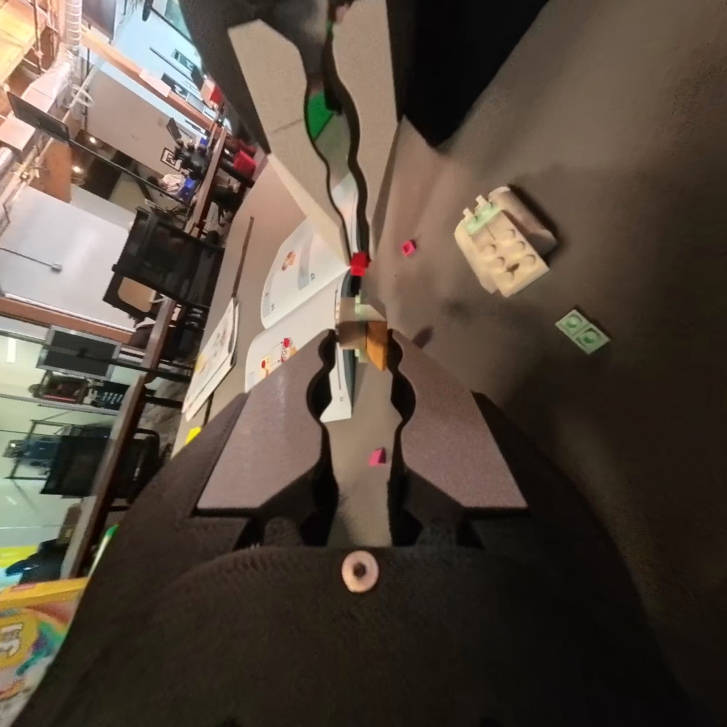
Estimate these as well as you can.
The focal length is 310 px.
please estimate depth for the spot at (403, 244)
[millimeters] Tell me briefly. The spot at (403, 244) appears at a camera distance of 208 millimeters.
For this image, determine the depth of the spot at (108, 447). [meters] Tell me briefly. The estimated depth of the spot at (108, 447) from the camera is 2.121 meters.
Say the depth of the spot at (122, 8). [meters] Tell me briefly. From where the picture was taken, the spot at (122, 8) is about 4.509 meters away.
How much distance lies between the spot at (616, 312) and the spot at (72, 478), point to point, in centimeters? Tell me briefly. The real-world distance between the spot at (616, 312) and the spot at (72, 478) is approximately 339.8 centimeters.
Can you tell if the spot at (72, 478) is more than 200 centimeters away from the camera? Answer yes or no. Yes
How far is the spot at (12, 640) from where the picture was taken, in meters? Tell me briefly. The spot at (12, 640) appears at a camera distance of 0.235 meters.
